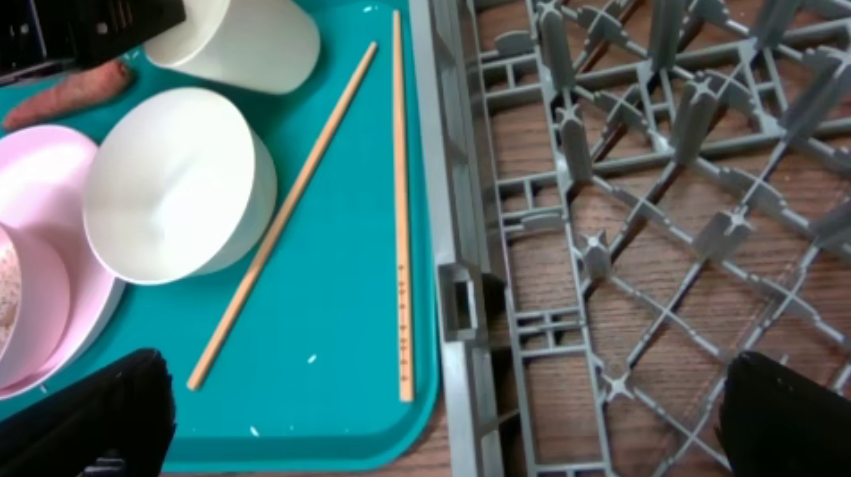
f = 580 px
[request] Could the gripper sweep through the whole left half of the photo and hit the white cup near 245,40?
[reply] yes
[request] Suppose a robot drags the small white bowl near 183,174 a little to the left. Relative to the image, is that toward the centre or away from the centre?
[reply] away from the centre
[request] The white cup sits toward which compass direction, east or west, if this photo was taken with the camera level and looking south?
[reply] east
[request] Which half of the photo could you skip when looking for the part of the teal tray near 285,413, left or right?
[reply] right
